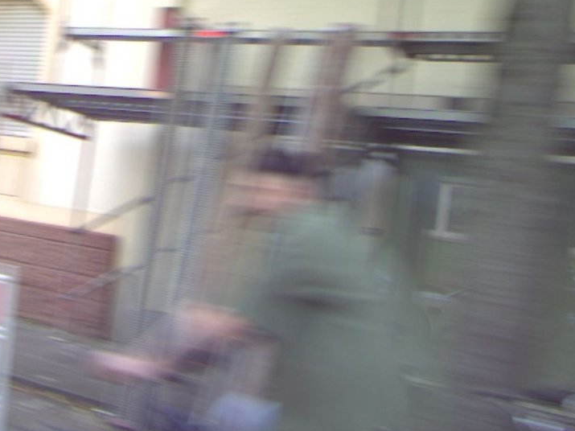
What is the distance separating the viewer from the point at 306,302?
2483mm

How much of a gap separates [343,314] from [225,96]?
147 inches

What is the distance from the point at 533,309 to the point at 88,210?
17.4ft

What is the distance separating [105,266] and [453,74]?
3.85 m

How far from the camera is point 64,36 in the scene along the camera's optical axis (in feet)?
24.0

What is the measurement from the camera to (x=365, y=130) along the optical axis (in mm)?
6019

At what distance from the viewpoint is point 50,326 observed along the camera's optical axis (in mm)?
8419

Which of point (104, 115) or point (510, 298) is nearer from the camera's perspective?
point (510, 298)

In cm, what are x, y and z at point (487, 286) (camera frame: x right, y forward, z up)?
(99, 439, -35)

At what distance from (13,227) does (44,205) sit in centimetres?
45

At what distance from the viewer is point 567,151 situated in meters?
4.47

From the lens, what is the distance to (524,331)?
4389 mm

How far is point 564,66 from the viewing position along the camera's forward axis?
4324mm

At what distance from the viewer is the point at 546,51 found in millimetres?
4286

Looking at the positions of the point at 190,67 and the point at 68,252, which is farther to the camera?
the point at 68,252

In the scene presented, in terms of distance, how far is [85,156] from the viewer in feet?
27.8

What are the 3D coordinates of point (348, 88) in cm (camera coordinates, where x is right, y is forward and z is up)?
(39, 562, 84)

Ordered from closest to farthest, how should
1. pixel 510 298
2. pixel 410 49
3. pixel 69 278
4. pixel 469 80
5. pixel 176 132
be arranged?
pixel 510 298 < pixel 176 132 < pixel 410 49 < pixel 469 80 < pixel 69 278

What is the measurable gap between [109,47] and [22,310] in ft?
9.89

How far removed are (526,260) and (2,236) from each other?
6.24 m

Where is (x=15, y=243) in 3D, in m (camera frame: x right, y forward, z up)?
(-3.09, 8.67, -0.32)

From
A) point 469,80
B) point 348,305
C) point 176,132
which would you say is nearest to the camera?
point 348,305
